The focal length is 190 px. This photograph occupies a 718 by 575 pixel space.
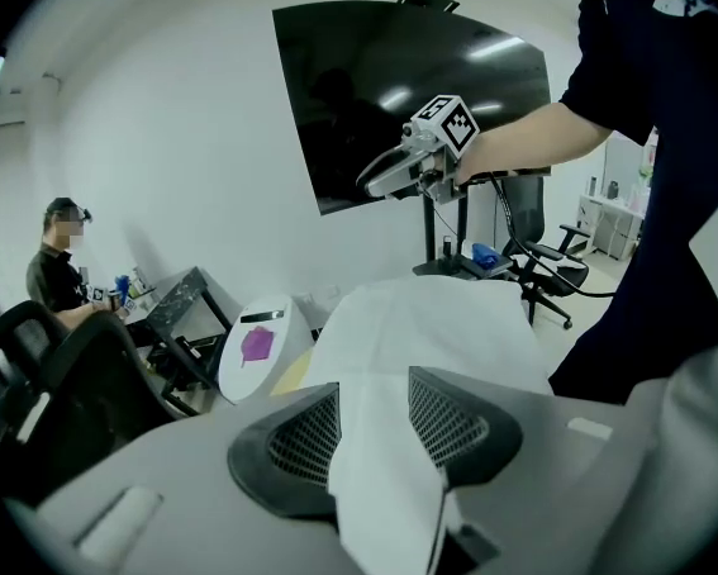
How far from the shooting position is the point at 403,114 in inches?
18.16

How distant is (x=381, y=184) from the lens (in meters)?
0.246

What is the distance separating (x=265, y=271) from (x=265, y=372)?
0.618 meters

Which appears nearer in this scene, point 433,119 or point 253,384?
point 433,119

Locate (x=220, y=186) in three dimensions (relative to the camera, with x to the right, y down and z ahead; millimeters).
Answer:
(-748, -528, 831)

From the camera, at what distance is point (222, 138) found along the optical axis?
704mm

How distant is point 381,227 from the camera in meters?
1.112

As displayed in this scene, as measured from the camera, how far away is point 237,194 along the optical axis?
87.3 centimetres

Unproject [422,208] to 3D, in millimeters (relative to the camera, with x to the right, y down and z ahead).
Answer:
(388, -491, 1084)

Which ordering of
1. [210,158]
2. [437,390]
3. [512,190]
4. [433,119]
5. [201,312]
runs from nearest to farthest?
[437,390] → [433,119] → [210,158] → [512,190] → [201,312]

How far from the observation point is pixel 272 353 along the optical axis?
2.805 ft

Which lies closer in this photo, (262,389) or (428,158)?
(428,158)

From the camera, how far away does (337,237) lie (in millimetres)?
1102

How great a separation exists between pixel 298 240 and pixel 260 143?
55.7cm

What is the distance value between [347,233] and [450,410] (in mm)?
1100

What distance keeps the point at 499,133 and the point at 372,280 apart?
1115 mm

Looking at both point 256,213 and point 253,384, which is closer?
point 253,384

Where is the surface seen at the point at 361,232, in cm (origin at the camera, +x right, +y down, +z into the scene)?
(1.3, -33.0, 111.0)

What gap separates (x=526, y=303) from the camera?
1201 mm

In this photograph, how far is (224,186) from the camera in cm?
83.7

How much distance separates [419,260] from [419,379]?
1272mm

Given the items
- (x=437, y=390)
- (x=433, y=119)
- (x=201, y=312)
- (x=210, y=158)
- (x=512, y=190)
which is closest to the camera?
(x=437, y=390)

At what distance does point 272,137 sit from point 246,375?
1152mm
